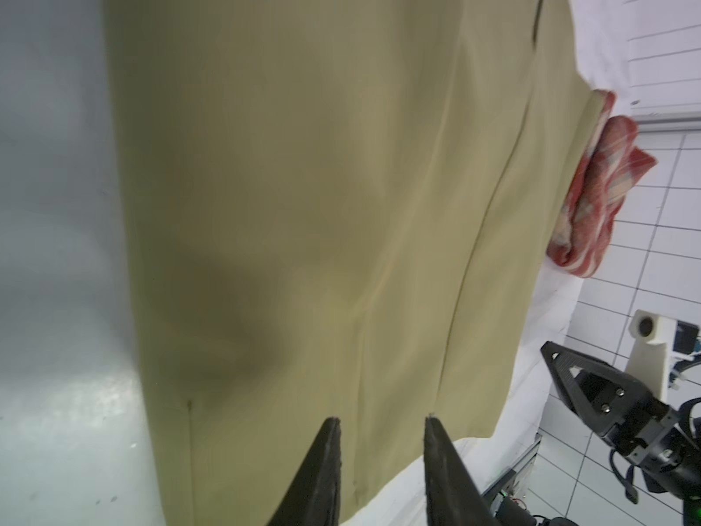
Can you tell me whether the plaid skirt @ (593, 195) or the spot at pixel (308, 94) is closer to the camera?
Answer: The spot at pixel (308, 94) is nearer the lens.
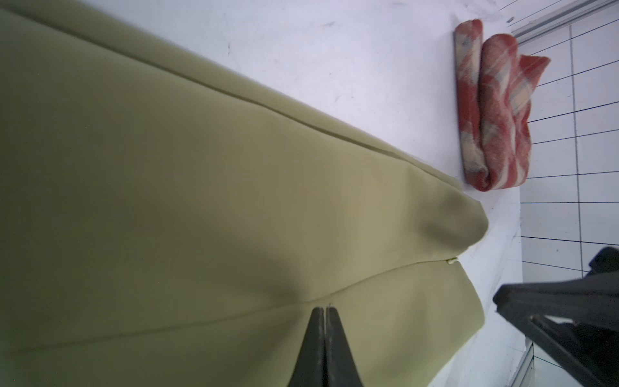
Can you tell me whether the plaid skirt @ (486, 110) or the spot at pixel (185, 194) is closer to the camera?
Answer: The spot at pixel (185, 194) is nearer the lens.
